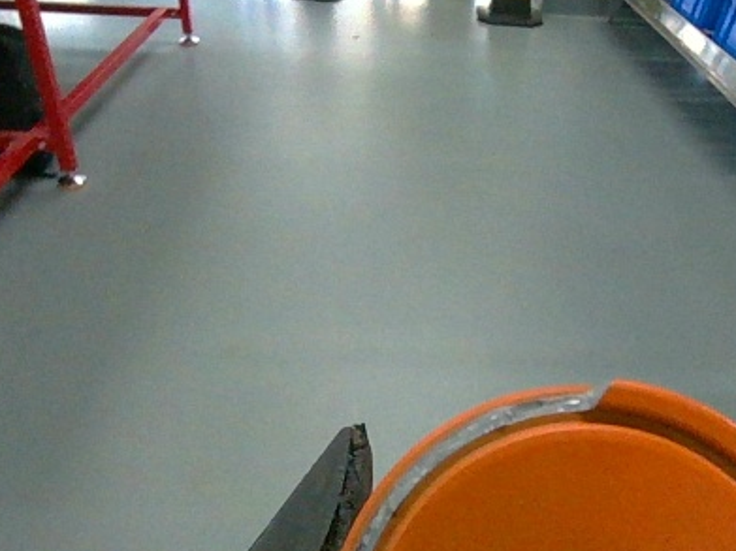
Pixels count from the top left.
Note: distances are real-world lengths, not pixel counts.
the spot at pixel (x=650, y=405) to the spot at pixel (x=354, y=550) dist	0.029 m
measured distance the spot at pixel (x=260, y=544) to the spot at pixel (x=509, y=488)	0.028 m
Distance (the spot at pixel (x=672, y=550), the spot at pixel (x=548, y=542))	0.010 m
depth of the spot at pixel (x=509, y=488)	0.063 m
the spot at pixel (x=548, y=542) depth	0.062 m
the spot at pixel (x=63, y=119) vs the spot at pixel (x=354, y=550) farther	the spot at pixel (x=63, y=119)
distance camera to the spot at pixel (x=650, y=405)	0.064 m
